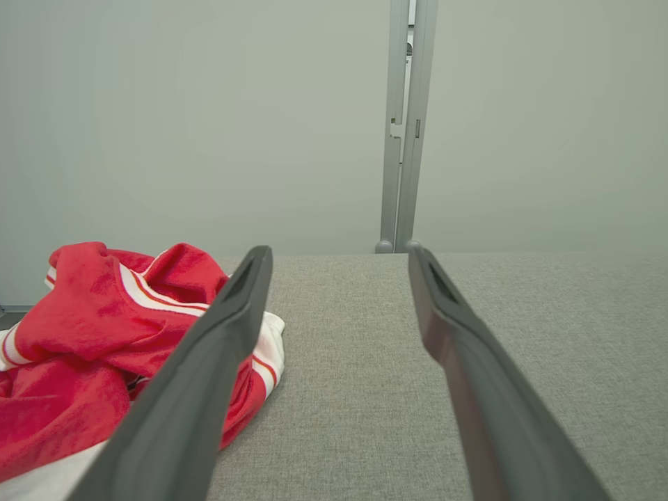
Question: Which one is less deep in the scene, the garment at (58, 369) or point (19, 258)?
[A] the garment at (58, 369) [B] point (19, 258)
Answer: A

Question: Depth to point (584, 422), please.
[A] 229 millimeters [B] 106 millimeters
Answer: A

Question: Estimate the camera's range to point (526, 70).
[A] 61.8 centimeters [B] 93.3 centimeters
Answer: A

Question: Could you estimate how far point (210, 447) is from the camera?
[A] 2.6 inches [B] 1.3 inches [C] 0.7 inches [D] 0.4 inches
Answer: A

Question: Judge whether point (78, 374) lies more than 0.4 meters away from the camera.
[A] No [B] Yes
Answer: A

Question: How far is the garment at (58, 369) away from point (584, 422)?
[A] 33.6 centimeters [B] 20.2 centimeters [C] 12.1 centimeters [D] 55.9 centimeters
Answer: A

